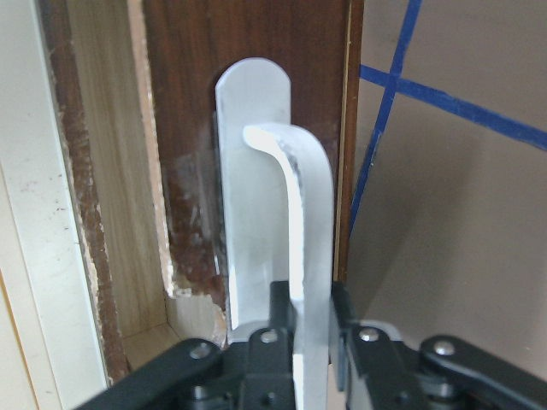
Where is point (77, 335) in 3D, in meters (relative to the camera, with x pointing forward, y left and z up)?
(0.233, 0.118, -0.077)

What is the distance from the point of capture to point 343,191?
0.180 metres

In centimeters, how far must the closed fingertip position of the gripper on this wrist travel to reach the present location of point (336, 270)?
3.7

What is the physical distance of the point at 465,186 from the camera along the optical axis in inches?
9.85

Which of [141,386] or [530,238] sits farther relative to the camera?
[530,238]

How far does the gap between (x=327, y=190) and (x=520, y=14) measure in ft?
0.545

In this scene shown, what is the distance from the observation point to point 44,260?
0.212 metres

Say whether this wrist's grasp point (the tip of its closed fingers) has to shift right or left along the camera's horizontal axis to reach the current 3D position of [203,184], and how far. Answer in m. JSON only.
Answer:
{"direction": "left", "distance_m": 0.036}

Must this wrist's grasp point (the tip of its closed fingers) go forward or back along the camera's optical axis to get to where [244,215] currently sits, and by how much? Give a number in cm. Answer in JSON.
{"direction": "back", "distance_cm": 2.2}

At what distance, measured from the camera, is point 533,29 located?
0.202 metres

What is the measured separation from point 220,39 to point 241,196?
0.050m

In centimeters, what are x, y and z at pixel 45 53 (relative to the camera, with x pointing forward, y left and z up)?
(18.4, 10.8, 6.9)

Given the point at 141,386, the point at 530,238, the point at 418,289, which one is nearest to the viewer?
the point at 141,386

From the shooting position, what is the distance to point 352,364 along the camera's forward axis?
10.5cm

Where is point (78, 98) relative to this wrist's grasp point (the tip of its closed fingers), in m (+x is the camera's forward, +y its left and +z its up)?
(0.035, 0.109, 0.090)

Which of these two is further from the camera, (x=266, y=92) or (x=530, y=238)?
(x=530, y=238)

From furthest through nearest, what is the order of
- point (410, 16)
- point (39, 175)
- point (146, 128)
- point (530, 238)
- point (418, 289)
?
point (418, 289) → point (410, 16) → point (530, 238) → point (39, 175) → point (146, 128)

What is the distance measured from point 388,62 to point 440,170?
0.083 m

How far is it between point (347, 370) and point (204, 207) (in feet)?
0.221

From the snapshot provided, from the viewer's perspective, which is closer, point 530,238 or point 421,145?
point 530,238

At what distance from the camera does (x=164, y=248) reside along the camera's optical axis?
130mm

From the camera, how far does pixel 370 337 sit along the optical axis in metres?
0.109

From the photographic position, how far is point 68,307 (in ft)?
0.741

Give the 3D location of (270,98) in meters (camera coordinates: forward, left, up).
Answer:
(0.131, 0.003, 0.034)

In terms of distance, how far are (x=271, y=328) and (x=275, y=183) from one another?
0.161ft

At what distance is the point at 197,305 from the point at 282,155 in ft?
0.724

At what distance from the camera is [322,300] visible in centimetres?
13.4
